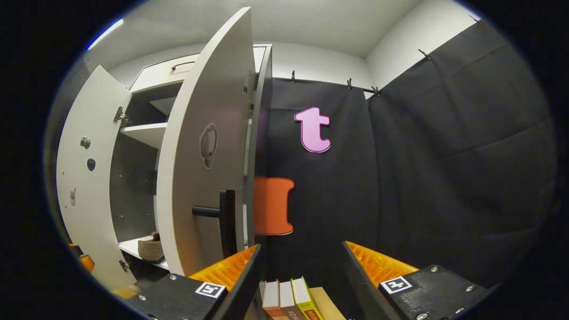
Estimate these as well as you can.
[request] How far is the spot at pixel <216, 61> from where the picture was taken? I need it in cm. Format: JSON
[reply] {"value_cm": 15.0}
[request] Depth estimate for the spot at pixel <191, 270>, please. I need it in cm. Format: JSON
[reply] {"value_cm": 10.0}
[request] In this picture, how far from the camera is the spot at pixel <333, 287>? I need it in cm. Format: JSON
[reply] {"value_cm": 62.3}
